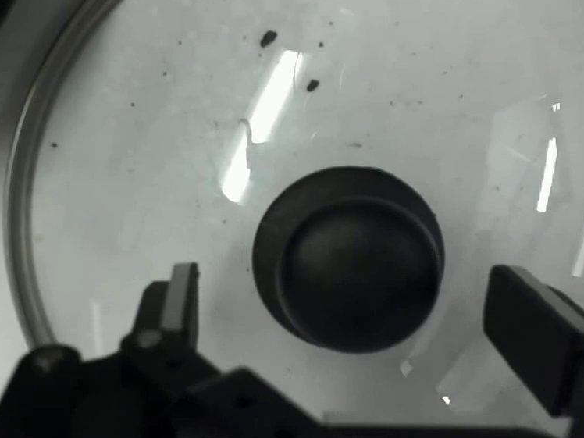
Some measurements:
Estimate the camera's range to pixel (445, 282). Use centimetres.
22.6 centimetres, roughly.
Camera-to-lid seen at (350, 253) range, in centimetres?
It's 17.7 centimetres away.
Depth of pixel (406, 99) from the viewer, in centimetres?
Around 21.4 centimetres.
I want to know how far pixel (233, 309) is from the lid seen at (350, 253). Use centimetres.
About 7.0 centimetres, straight-line.
